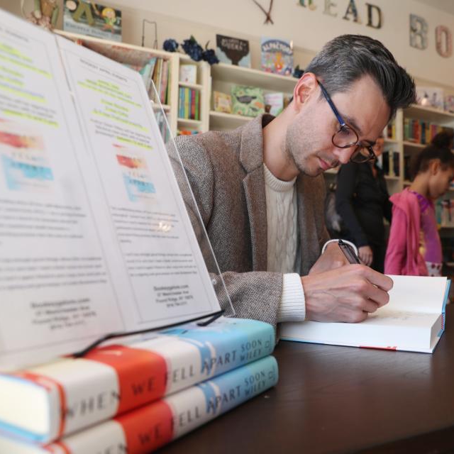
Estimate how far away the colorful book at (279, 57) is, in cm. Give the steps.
Edge pixels: (276, 38), (276, 74)
True size: about 29.8 cm
Size in pixels = 74 - 38 = 36 px
Focal length: about 460 px
Distance = focal length * true size / size in pixels = 460 * 29.8 / 36 = 380.8 cm
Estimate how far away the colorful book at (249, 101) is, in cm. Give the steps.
Edge pixels: (231, 100), (264, 100)
True size: about 26.2 cm
Size in pixels = 264 - 231 = 33 px
Distance = focal length * true size / size in pixels = 460 * 26.2 / 33 = 365.2 cm
